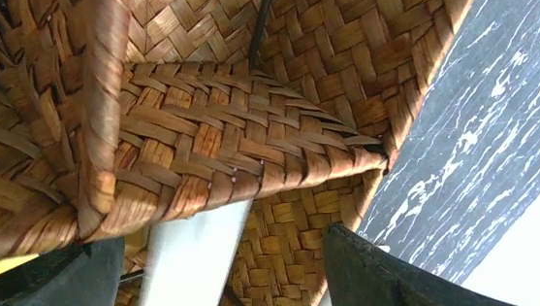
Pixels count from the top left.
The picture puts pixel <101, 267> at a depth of 4.6 in.
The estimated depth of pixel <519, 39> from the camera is 14.0 in.
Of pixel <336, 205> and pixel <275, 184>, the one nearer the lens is pixel <275, 184>.
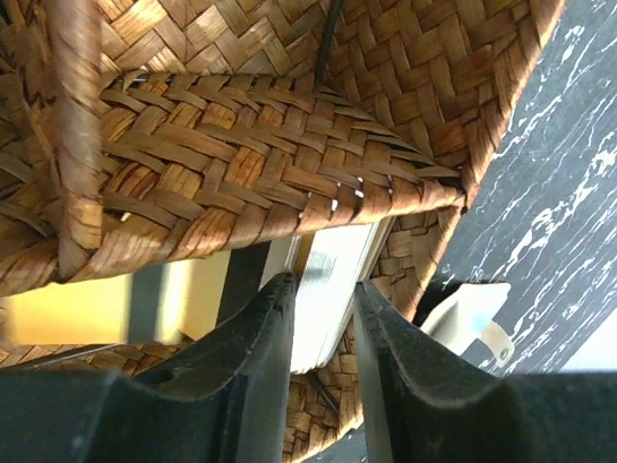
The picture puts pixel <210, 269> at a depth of 5.9 in.
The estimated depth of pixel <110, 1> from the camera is 4.8 in.
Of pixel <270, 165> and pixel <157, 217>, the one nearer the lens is pixel <157, 217>.
